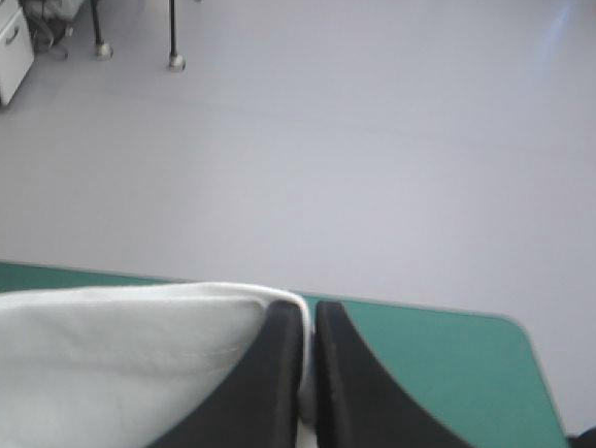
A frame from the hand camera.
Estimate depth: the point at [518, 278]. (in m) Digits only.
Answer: 1.45
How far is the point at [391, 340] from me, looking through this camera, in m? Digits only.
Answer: 0.62
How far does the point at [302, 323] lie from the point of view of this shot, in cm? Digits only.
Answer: 11
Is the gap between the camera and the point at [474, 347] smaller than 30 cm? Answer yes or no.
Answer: No
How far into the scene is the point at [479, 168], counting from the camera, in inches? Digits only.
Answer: 71
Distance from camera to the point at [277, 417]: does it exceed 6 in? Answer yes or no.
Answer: No
